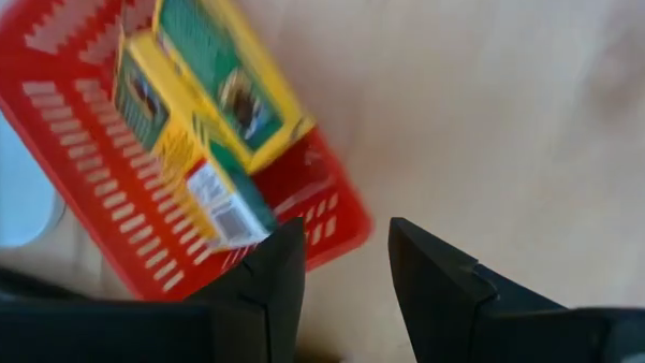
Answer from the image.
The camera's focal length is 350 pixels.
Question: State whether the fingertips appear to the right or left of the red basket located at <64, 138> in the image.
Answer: right

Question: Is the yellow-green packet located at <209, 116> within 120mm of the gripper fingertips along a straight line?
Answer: yes

